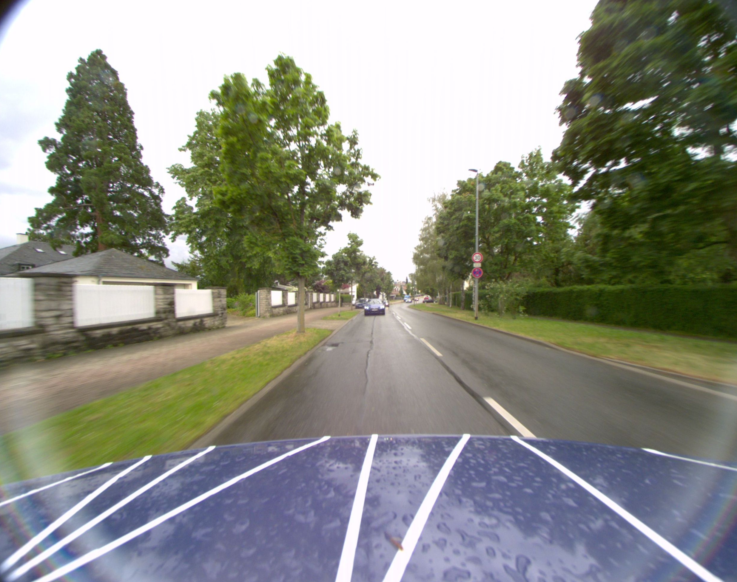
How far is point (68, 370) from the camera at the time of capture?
19.0 ft

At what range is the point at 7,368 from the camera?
5.50 meters

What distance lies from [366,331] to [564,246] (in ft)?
70.1

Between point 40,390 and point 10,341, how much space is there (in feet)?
6.75

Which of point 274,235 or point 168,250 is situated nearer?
point 274,235

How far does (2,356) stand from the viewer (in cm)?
545

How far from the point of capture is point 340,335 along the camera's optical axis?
11.9 metres

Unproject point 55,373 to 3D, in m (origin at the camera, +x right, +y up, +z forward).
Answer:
(-6.29, -1.67, 5.59)

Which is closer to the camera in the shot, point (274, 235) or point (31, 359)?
point (31, 359)

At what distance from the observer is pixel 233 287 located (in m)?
37.6

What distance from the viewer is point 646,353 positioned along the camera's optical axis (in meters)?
7.27

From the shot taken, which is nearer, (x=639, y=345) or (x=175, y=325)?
(x=639, y=345)

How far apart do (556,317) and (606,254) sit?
1418 cm

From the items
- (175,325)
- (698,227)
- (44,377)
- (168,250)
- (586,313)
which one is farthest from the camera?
(168,250)

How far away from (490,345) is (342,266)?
42.8 ft

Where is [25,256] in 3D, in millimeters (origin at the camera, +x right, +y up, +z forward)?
(-35145, 3498, 28936)

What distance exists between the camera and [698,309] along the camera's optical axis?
11.1 meters

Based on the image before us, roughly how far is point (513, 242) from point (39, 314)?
65.5 feet

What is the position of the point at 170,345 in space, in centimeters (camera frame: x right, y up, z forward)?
(-636, -177, 887)

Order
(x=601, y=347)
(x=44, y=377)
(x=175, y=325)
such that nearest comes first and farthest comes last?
(x=44, y=377)
(x=601, y=347)
(x=175, y=325)

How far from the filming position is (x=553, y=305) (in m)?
20.6

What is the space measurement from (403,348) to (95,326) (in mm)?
8688

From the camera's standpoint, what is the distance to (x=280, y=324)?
15427 mm
